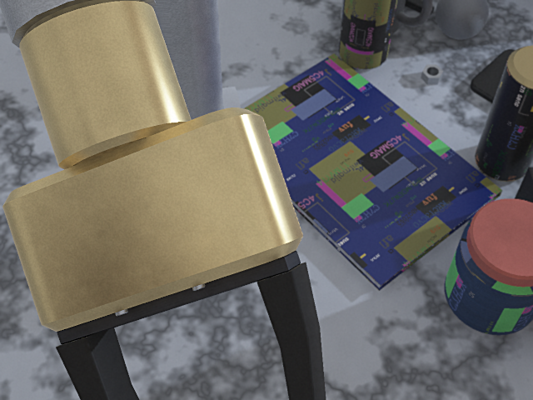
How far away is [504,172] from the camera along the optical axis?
73.8cm

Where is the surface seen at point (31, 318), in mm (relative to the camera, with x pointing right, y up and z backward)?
(-201, -101, -668)

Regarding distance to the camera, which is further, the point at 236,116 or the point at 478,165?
the point at 478,165

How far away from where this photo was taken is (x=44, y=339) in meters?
0.657

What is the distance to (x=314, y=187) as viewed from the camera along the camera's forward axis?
0.737m

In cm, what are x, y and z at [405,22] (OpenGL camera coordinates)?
(15.0, 19.2, -84.8)

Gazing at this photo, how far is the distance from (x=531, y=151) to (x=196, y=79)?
362 mm

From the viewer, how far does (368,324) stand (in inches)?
26.21

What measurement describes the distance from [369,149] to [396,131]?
0.037 meters

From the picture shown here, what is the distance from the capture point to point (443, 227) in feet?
2.331

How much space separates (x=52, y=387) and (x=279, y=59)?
417 millimetres

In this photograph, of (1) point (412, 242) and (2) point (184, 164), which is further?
(1) point (412, 242)

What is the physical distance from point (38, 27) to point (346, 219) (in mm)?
455

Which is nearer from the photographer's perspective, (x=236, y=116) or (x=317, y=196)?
(x=236, y=116)

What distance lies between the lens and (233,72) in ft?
2.742

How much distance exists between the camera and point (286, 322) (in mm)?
294

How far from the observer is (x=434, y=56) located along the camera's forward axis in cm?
85.1
